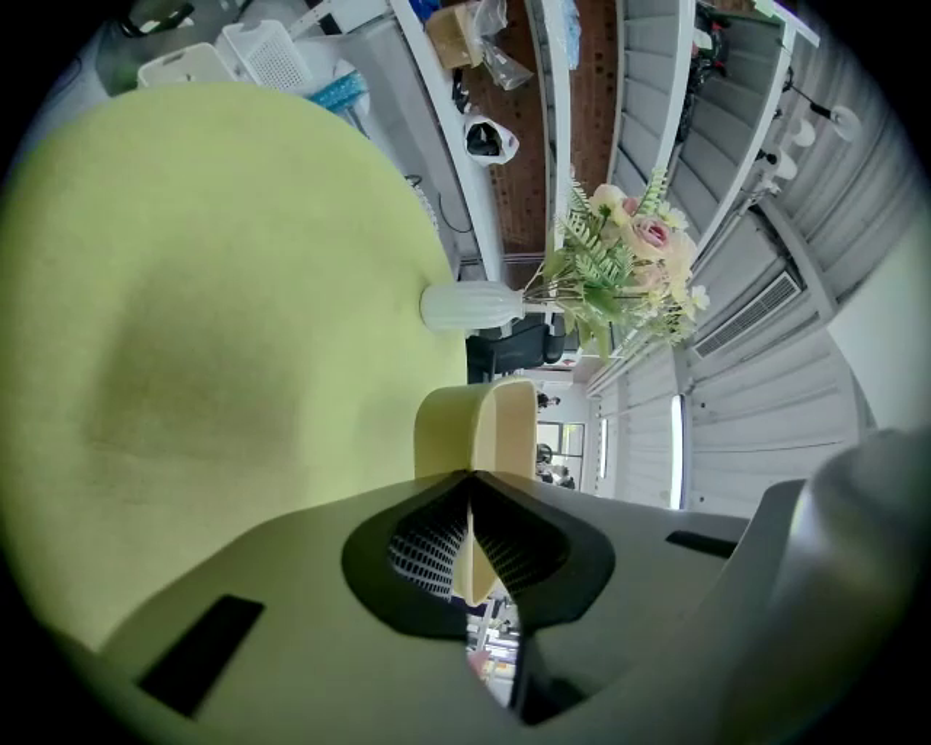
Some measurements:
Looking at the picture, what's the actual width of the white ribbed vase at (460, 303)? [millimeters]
The white ribbed vase at (460, 303): about 60mm.
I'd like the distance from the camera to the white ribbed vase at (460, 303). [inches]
Close to 10.6in.
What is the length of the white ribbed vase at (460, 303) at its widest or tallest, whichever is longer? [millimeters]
That's around 131mm.
